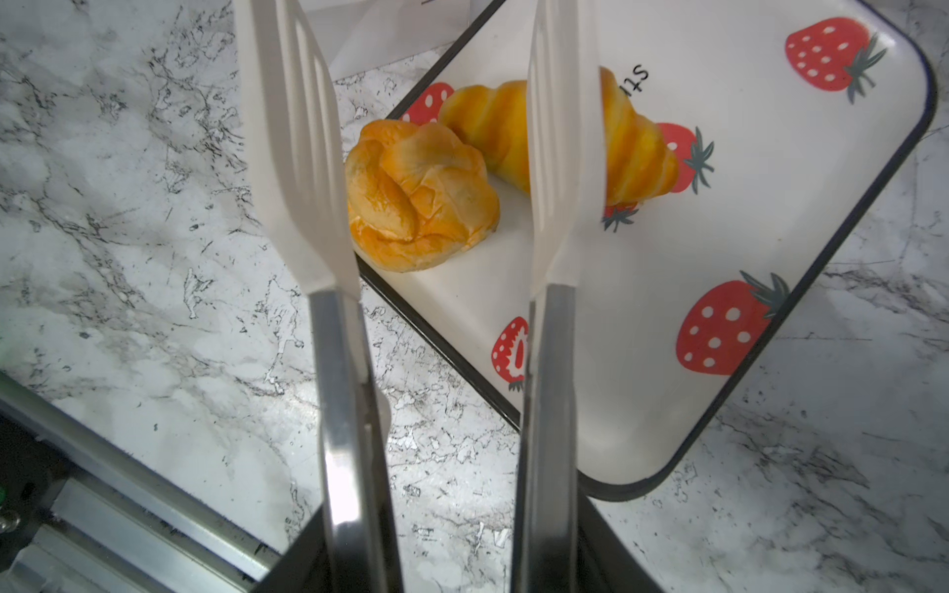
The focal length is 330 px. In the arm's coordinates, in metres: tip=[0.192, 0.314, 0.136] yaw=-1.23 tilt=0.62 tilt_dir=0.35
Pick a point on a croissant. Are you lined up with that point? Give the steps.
Croissant: at (486, 114)
Going straight down, the gripper lands at: (472, 403)
Offset right in the image ≈ 0.007 m
Offset up in the image ≈ 0.163 m
Image right, in the arm's axes = (cos(yaw), sin(yaw)) = (cos(-1.23), sin(-1.23)) = (0.334, -0.942)
Image up, in the arm's axes = (-sin(yaw), cos(yaw)) = (0.942, 0.334)
Move = offset right × image right + offset up × image up = 0.007 × (0.334, -0.942) + 0.163 × (0.942, 0.334) = (0.156, 0.048) m
Goal = tip + move = (0.192, 0.314) + (0.156, 0.048) = (0.348, 0.362) m
Distance to move = √(0.156² + 0.048²) = 0.163 m
Lined up (within 0.02 m)? 0.163 ≥ 0.02, so no
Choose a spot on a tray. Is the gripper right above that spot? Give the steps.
Tray: at (792, 145)
Going straight down, the gripper lands at: (472, 403)
Offset right in the image ≈ 0.222 m
Offset up in the image ≈ 0.166 m
Image right, in the arm's axes = (cos(yaw), sin(yaw)) = (cos(-1.23), sin(-1.23)) = (0.334, -0.942)
Image up, in the arm's axes = (-sin(yaw), cos(yaw)) = (0.942, 0.334)
Move = offset right × image right + offset up × image up = 0.222 × (0.334, -0.942) + 0.166 × (0.942, 0.334) = (0.231, -0.154) m
Goal = tip + move = (0.192, 0.314) + (0.231, -0.154) = (0.423, 0.160) m
Distance to move = √(0.231² + (-0.154)²) = 0.278 m
Lined up (within 0.02 m)? 0.278 ≥ 0.02, so no
